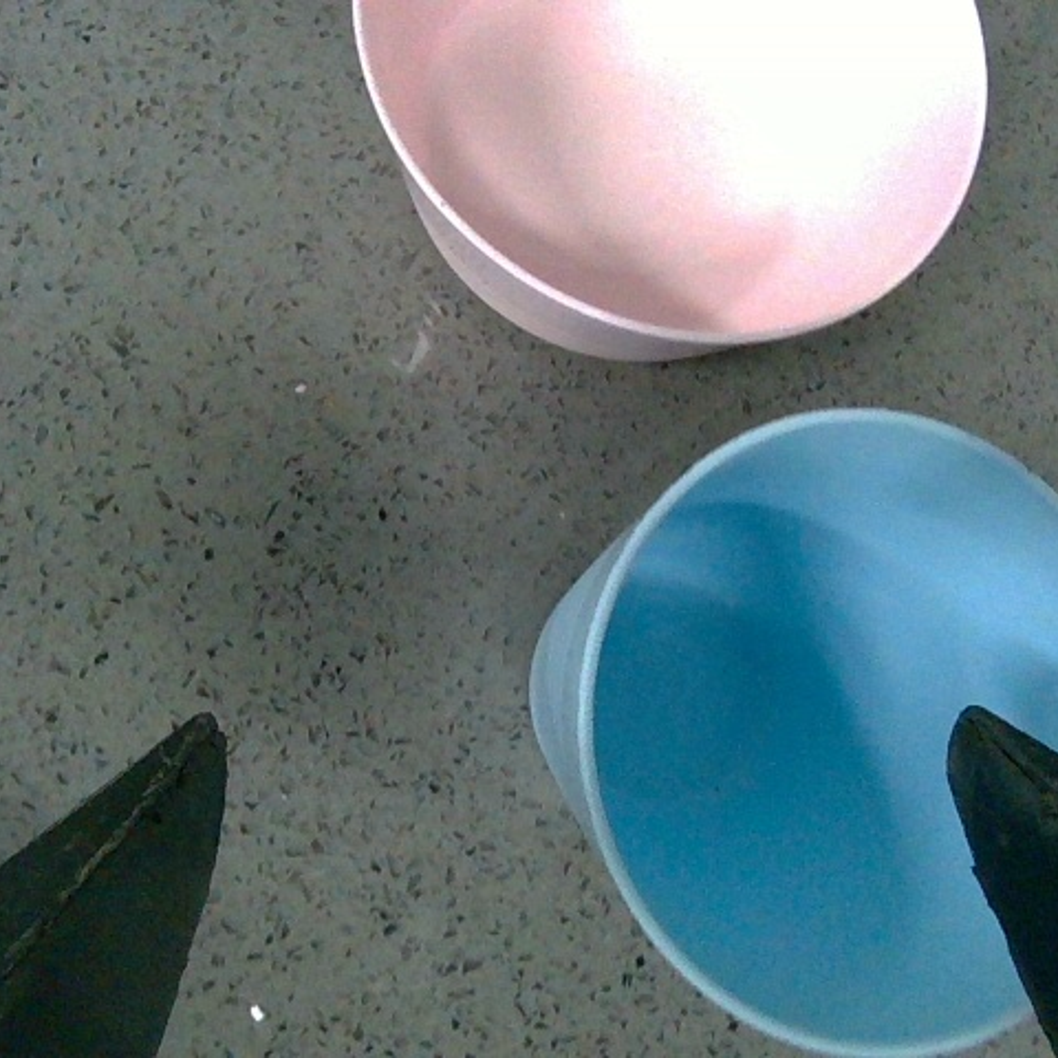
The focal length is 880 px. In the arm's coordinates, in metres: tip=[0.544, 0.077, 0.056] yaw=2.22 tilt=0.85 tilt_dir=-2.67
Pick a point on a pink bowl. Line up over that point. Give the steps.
Pink bowl: at (688, 155)
Going straight down, the gripper lands at: (581, 736)
Gap right in the picture ≈ 0.042 m
Gap up in the picture ≈ 0.134 m
Picture right, in the arm's axes = (cos(yaw), sin(yaw)) = (cos(2.22), sin(2.22)) = (-0.605, 0.797)
Picture up, in the arm's axes = (-sin(yaw), cos(yaw)) = (-0.797, -0.605)
Move = gap right * picture right + gap up * picture up = 0.042 * (-0.605, 0.797) + 0.134 * (-0.797, -0.605) = (-0.132, -0.048) m
Goal = tip + move = (0.544, 0.077) + (-0.132, -0.048) = (0.412, 0.029) m
Length of the move = sqrt((-0.132)^2 + (-0.048)^2) = 0.140 m
Lined up already (within 0.02 m)? 0.140 >= 0.02, so no
